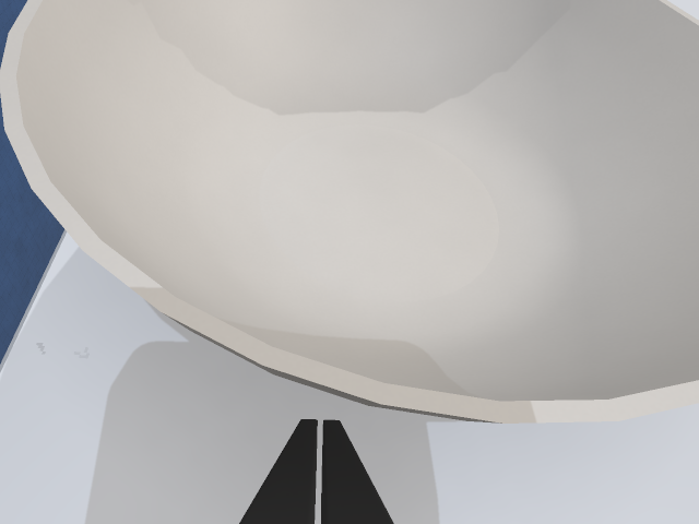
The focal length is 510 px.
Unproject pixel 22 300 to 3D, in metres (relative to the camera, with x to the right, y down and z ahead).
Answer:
(-0.526, 0.062, 0.782)

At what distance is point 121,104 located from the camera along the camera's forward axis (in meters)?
0.13

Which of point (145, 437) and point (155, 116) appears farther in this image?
point (155, 116)

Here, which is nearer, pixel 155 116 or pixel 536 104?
pixel 155 116

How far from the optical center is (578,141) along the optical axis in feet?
0.56

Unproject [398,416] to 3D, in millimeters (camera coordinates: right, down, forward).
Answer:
(12, 38, 124)

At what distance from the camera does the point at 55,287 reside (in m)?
0.13

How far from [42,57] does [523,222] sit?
0.14 metres

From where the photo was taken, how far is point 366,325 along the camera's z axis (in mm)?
131

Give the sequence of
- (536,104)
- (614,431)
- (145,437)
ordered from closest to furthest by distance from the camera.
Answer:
(145,437) → (614,431) → (536,104)

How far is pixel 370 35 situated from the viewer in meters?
0.19

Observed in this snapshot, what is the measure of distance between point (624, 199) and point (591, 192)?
0.40 inches

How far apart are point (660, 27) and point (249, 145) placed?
132 millimetres

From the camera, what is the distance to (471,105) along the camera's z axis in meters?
0.19

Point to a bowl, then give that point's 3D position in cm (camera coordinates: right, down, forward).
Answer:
(422, 191), at (2.4, -2.3, 16.9)

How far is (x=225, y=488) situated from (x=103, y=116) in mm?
93

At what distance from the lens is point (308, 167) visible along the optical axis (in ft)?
0.55

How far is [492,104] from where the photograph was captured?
0.19 metres
